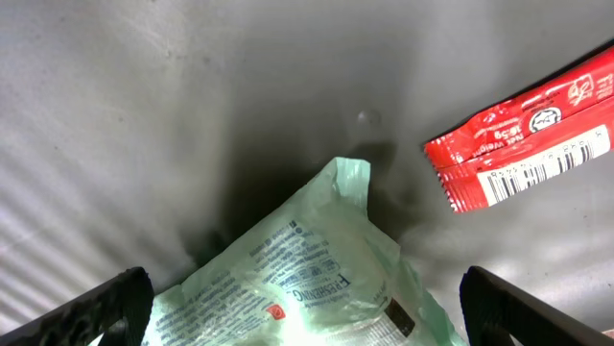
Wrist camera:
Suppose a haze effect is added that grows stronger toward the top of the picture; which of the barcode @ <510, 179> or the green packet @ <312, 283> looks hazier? the barcode
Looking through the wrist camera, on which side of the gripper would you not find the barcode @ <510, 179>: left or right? left
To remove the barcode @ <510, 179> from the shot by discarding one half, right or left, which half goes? right
